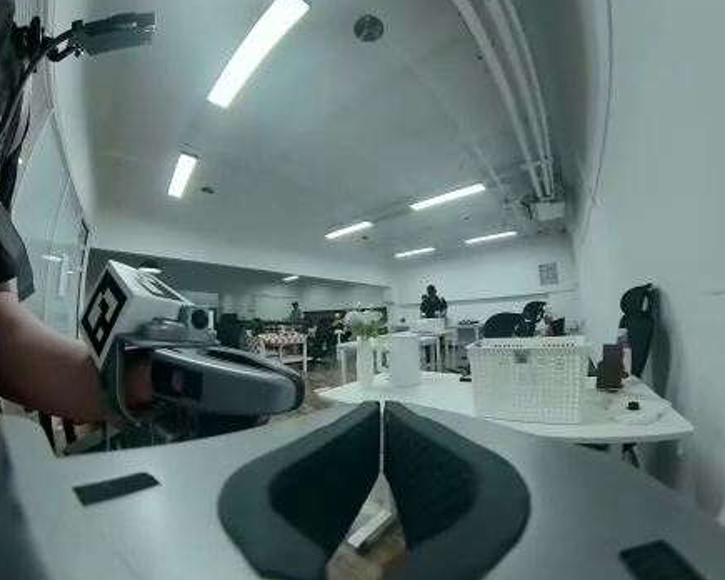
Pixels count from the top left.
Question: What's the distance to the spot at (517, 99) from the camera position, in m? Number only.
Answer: 2.173

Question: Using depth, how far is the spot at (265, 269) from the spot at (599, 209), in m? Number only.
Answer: 5.946

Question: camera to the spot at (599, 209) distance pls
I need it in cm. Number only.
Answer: 179.0

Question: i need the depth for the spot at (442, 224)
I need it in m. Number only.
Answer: 6.015

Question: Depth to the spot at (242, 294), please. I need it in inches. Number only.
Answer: 222.9

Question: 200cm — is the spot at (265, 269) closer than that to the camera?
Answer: No.

